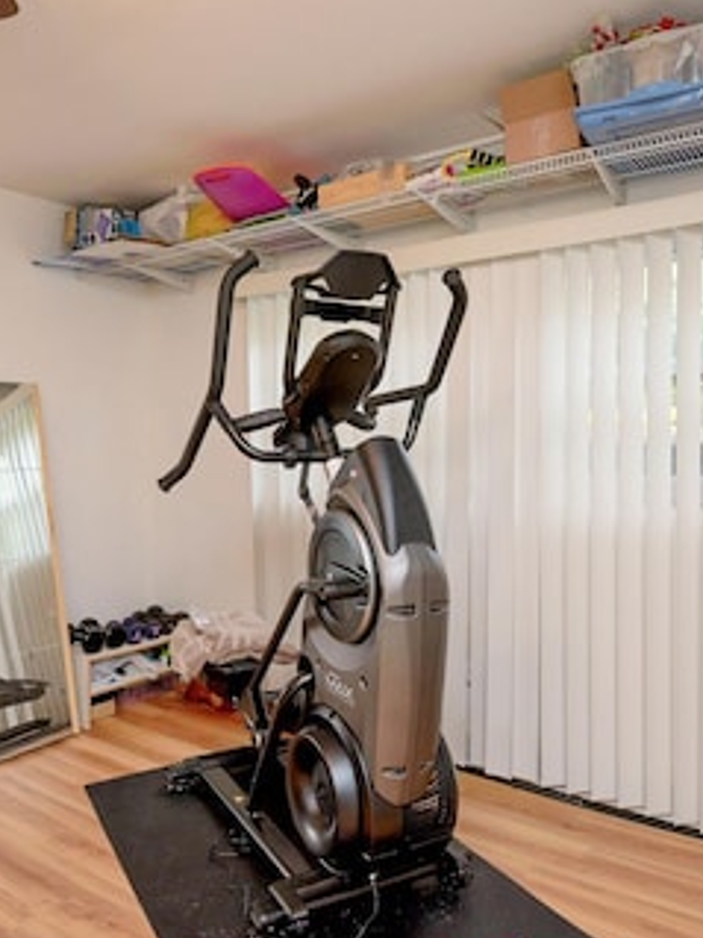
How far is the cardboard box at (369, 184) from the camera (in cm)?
269.9
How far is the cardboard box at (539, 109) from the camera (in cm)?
227.0
